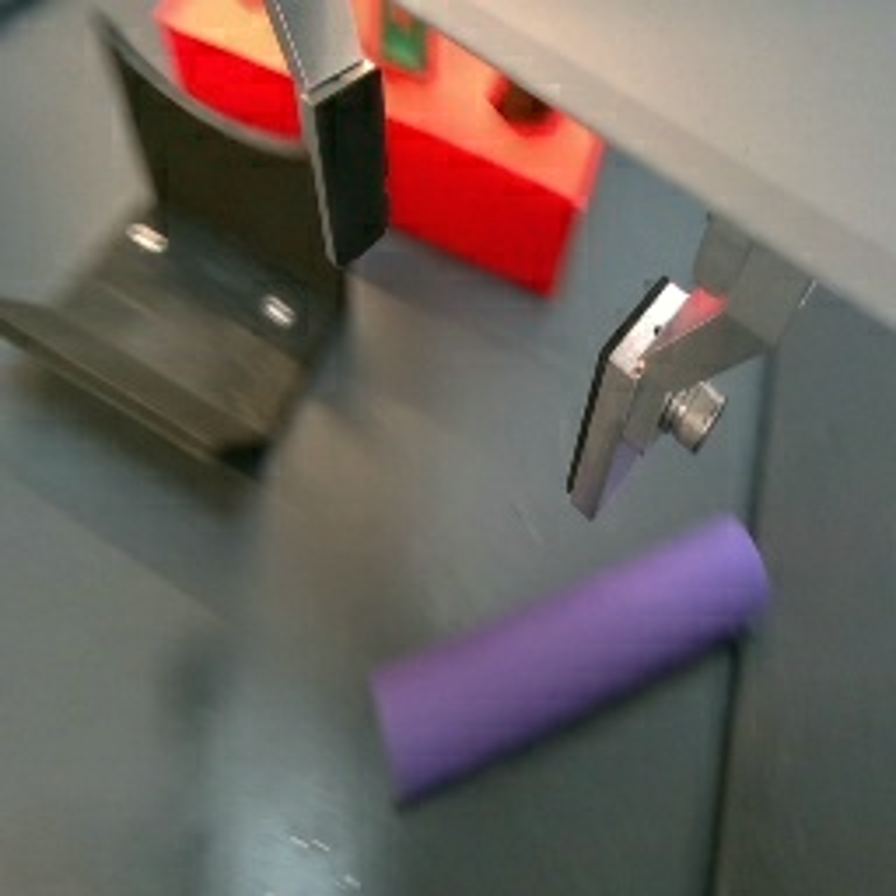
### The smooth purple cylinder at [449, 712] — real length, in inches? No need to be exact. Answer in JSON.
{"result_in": 6}

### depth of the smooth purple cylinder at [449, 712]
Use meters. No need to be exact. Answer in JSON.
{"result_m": 0.17}

